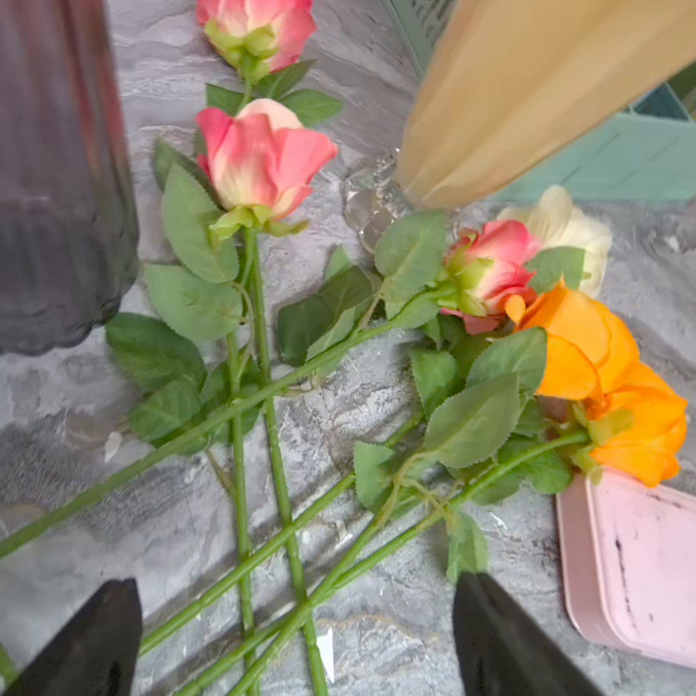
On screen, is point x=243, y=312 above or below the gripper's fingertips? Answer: above
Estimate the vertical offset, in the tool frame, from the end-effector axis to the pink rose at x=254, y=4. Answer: up: 12.4 cm
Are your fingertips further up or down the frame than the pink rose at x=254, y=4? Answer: down
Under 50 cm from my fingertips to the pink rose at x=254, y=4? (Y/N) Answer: Y
